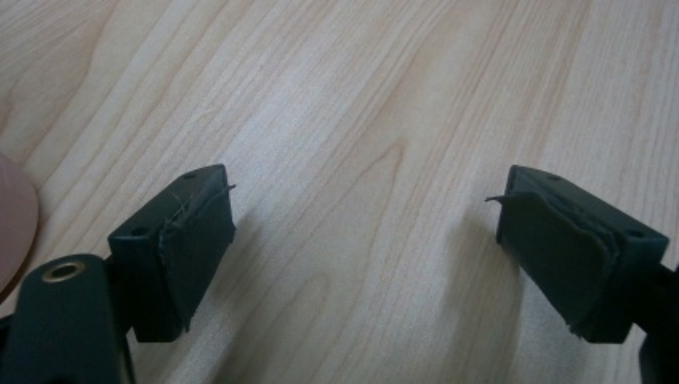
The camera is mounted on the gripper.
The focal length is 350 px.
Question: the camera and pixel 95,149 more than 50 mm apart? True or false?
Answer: True.

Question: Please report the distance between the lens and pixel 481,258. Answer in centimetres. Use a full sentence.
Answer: Pixel 481,258 sits 10.0 cm from the camera.

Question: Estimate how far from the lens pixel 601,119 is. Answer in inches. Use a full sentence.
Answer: From the lens, pixel 601,119 is about 4.8 in away.

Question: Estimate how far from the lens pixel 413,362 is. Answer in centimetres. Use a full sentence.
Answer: In camera coordinates, pixel 413,362 has a depth of 8.8 cm.

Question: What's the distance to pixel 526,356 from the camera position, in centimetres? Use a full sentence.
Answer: Relative to the camera, pixel 526,356 sits at a depth of 8.9 cm.

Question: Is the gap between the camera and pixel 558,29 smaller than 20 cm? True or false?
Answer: True.

